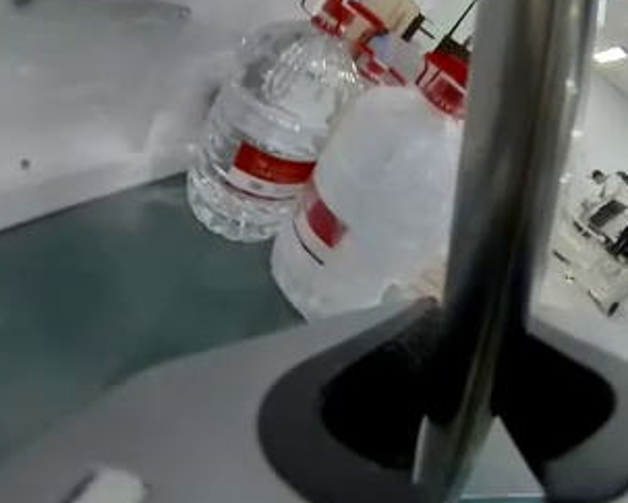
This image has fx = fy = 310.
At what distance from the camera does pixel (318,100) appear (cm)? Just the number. 50.0
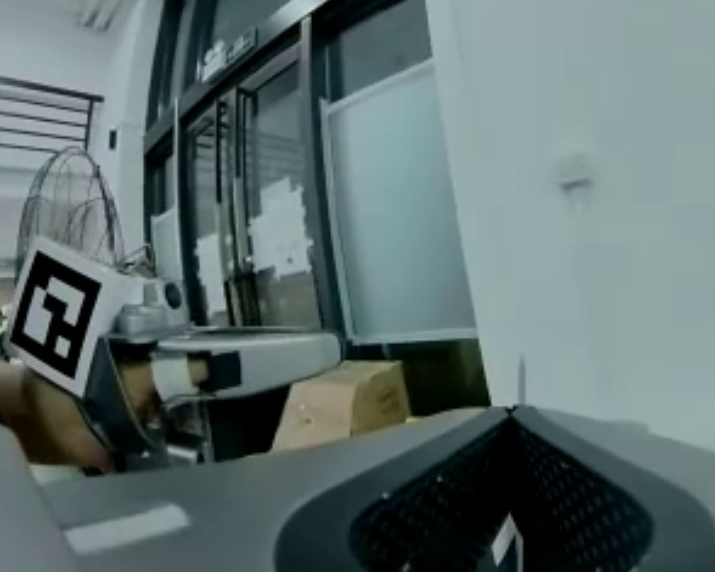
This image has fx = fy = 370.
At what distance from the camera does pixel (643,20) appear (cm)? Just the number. 60.3
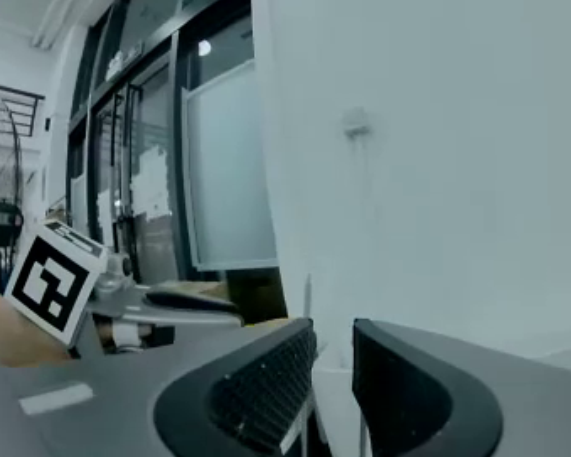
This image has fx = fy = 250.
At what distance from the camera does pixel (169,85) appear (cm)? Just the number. 163.6
